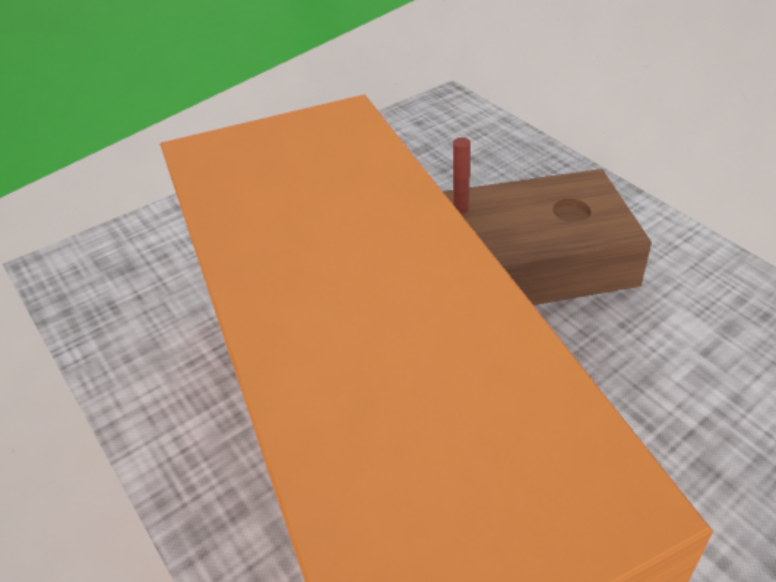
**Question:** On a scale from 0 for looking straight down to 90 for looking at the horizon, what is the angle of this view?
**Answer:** approx. 45°

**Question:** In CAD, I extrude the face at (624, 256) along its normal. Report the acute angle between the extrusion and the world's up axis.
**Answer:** approx. 90°

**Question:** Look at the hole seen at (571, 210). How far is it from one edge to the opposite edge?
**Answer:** approx. 0.015 meters

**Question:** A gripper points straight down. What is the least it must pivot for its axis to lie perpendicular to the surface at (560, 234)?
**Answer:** approx. 0°

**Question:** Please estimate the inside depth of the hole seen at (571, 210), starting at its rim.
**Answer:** approx. 0.004 meters

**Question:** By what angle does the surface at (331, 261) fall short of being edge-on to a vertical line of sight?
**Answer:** approx. 90°

